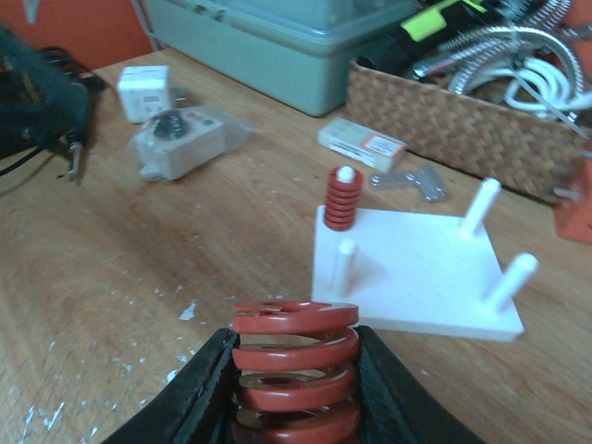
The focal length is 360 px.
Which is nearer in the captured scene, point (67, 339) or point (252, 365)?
point (252, 365)

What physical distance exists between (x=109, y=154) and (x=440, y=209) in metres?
0.383

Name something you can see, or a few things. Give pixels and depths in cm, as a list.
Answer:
- small red spring (343,200): 30.3 cm
- large red spring (294,366): 6.9 cm
- white peg plate (417,274): 29.8 cm

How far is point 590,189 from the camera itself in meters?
0.321

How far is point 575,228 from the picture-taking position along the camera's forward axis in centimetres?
34.1

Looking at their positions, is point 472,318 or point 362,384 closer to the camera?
point 362,384

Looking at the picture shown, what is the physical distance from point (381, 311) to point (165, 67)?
40.5 centimetres

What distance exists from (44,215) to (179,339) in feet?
0.668

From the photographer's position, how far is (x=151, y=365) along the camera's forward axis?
25.3 cm

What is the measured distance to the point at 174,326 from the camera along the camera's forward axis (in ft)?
0.900

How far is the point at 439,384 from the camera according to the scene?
0.251 meters

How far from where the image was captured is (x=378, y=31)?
45.3 cm

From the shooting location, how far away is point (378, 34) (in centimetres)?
45.5

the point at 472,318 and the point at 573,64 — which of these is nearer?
the point at 472,318

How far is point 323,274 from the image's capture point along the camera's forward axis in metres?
0.296

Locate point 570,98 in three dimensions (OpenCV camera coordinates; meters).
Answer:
(0.279, -0.122, 0.358)

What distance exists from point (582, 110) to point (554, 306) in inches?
7.96

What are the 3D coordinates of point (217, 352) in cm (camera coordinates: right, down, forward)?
(-1.6, 2.8, 7.6)
